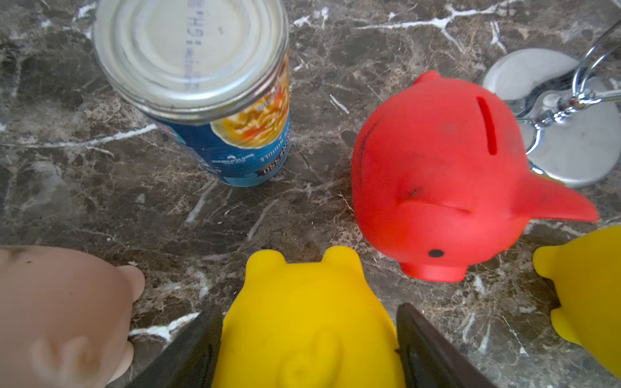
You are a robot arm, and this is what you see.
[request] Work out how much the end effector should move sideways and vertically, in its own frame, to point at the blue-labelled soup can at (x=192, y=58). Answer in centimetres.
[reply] 5 centimetres to the left, 9 centimetres up.
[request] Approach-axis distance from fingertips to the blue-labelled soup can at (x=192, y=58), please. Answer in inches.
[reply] ~2 inches.
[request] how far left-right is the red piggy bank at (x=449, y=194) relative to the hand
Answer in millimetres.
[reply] 58 millimetres to the right.
